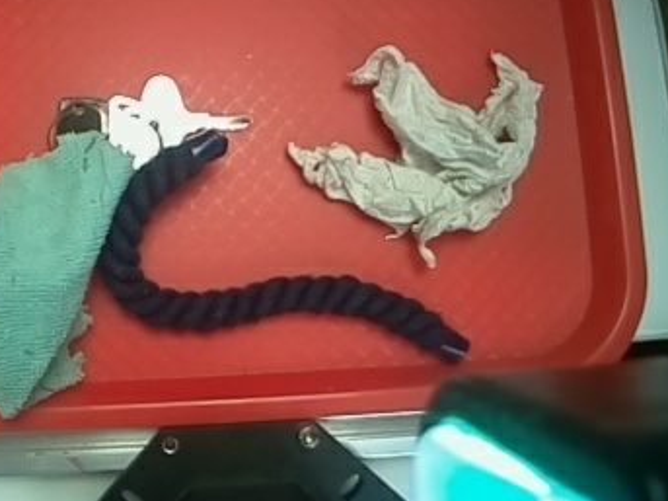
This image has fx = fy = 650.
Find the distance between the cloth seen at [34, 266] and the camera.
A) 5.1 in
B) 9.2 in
B
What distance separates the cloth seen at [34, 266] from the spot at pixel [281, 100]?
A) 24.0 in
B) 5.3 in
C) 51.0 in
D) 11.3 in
B
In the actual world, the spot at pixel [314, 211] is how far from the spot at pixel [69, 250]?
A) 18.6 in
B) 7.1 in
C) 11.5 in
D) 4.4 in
D
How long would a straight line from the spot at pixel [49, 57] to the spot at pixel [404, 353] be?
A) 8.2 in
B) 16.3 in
A
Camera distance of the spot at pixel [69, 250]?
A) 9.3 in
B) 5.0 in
A
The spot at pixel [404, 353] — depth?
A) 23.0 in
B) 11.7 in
B
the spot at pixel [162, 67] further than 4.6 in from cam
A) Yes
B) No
A
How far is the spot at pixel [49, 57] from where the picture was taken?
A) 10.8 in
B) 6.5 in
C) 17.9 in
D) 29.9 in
A
